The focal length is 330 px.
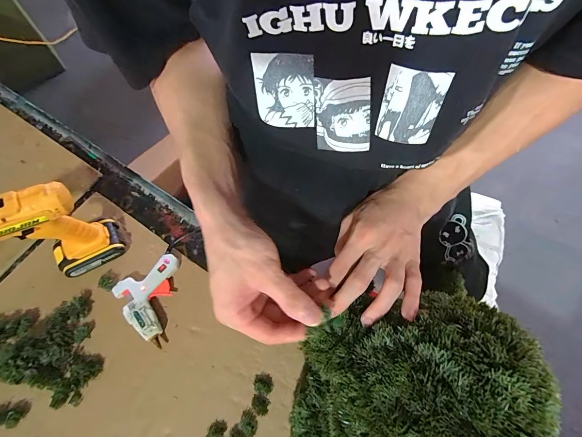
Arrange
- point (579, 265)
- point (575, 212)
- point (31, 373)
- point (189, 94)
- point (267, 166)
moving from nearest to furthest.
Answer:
point (189, 94) < point (267, 166) < point (31, 373) < point (579, 265) < point (575, 212)

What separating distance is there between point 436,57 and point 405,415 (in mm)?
257

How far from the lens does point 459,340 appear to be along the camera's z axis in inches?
10.10

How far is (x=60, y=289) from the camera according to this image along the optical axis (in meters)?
0.597

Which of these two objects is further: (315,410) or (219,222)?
(315,410)

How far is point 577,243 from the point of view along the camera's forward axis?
1651 mm

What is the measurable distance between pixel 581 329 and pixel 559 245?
16.26 inches

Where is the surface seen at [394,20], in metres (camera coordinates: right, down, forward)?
(0.069, -0.132, 0.219)

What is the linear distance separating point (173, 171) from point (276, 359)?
0.851 m

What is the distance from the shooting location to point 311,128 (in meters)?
0.307

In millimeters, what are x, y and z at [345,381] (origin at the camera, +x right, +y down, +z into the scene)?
(48, 144, 289)

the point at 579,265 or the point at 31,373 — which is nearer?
the point at 31,373

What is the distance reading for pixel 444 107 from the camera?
10.12 inches

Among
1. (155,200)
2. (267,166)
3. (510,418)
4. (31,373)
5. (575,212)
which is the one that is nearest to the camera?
(510,418)

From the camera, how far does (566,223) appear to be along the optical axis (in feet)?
5.644

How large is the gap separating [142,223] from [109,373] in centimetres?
26.6

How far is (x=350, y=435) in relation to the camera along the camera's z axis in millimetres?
276

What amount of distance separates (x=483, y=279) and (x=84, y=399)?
0.780 metres

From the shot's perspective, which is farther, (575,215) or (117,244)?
(575,215)

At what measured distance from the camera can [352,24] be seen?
0.228 m

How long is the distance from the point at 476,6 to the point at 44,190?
0.513 m

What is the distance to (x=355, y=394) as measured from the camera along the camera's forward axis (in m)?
0.276

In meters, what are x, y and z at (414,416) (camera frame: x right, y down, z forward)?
(0.090, 0.144, 0.239)
